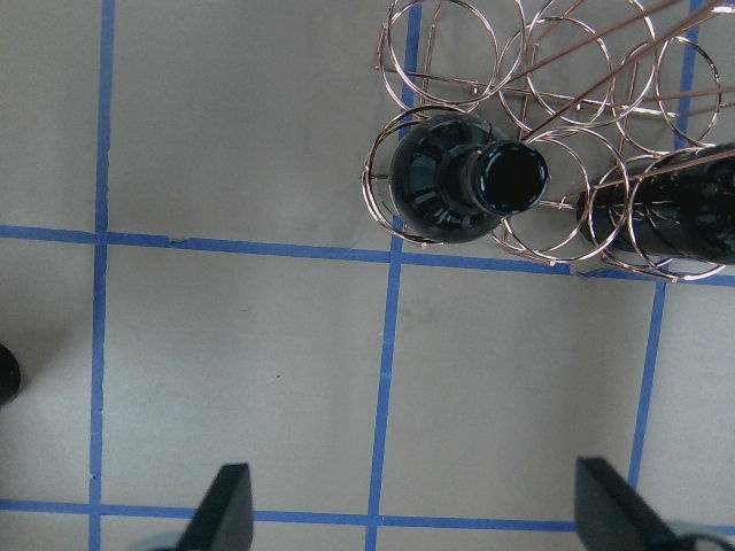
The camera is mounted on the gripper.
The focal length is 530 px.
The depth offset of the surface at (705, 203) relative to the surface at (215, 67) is -12.3 cm.
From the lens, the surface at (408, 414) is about 46.9 cm away.
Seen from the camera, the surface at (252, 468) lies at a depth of 46.7 cm.
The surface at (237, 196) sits 43.9 cm from the camera.
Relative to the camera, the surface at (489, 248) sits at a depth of 45.6 cm.
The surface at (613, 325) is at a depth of 47.1 cm.
